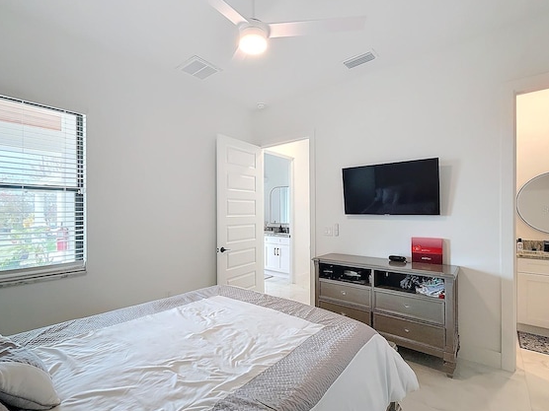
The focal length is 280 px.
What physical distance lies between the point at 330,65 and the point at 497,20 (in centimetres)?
134

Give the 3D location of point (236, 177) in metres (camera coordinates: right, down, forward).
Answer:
(-0.51, -0.36, 3.64)

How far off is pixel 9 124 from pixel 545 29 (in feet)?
13.7

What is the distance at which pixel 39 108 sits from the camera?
2.16 meters

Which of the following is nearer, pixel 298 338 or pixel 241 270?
pixel 298 338

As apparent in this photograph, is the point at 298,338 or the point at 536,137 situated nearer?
the point at 298,338

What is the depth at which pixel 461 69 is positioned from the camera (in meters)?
2.62

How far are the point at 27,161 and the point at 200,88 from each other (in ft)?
6.33

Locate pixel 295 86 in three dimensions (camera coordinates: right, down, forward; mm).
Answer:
(243, -1428, 3364)

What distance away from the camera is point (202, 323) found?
161 cm

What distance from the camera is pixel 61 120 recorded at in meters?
2.28

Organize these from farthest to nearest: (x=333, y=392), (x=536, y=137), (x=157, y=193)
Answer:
(x=536, y=137) > (x=157, y=193) > (x=333, y=392)

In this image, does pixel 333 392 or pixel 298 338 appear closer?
pixel 333 392

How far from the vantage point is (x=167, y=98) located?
9.84 feet

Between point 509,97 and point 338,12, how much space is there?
160 centimetres

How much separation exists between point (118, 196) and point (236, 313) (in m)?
1.67

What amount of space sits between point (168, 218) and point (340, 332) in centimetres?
220

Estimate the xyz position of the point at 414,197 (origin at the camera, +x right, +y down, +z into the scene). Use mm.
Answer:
(1359, -74, 2782)

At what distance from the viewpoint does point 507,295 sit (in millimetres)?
2386

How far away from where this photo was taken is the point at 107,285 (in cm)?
247

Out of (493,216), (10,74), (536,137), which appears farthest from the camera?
(536,137)

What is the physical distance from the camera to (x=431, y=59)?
2.76 metres

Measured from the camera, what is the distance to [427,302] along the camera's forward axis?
2.38 m
